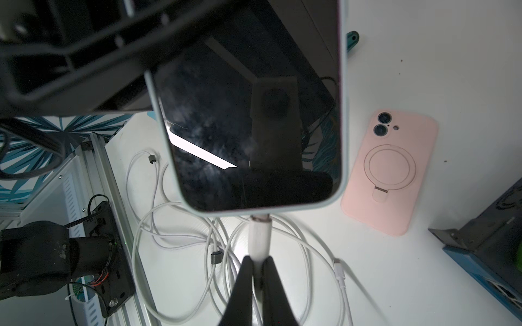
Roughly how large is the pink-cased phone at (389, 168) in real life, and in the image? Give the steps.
Actual size ~ 15.4 cm
Edges: (370, 225), (408, 112)
Size in the image = sqrt((408 - 370)**2 + (225 - 112)**2) = 119 px
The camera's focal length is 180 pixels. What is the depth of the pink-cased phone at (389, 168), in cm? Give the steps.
Distance from the camera = focal length * actual size / size in the image = 180 * 15.4 / 119 = 23.3 cm
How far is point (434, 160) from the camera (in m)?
0.234
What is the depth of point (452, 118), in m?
0.239
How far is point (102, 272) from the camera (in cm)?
34.6
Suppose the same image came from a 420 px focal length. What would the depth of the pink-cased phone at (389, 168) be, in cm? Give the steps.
Distance from the camera = focal length * actual size / size in the image = 420 * 15.4 / 119 = 54.4 cm
